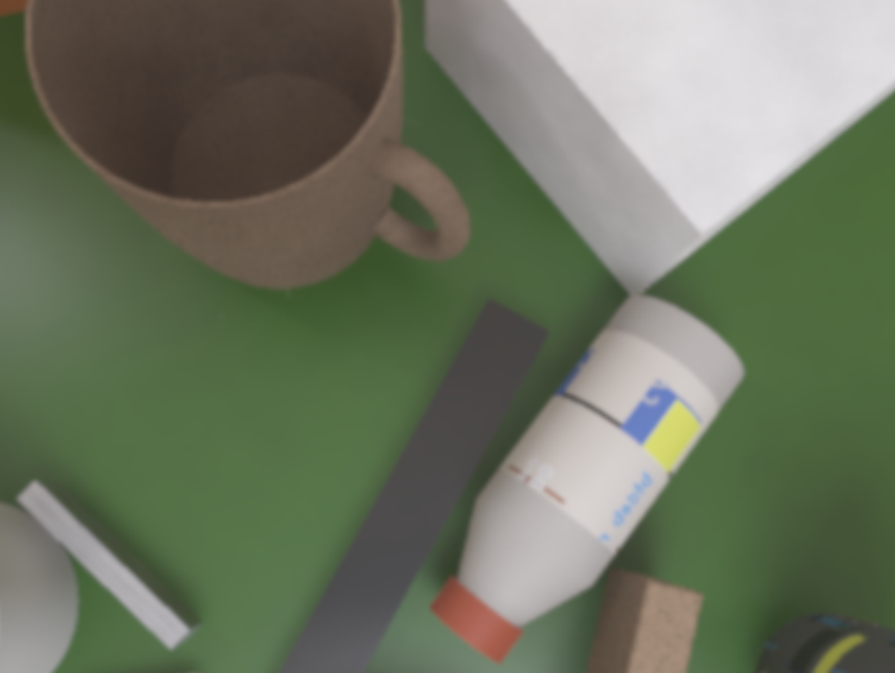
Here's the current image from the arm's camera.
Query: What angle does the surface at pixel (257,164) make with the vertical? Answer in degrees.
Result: 90
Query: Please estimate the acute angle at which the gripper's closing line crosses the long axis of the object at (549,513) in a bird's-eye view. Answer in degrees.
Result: 53
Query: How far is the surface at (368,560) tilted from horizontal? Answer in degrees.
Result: 0
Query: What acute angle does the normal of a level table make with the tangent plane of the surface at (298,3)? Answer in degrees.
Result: 3
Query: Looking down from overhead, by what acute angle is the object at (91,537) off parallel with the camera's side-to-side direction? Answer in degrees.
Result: 43
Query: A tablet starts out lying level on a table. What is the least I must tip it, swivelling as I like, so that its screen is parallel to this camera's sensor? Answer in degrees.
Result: 11
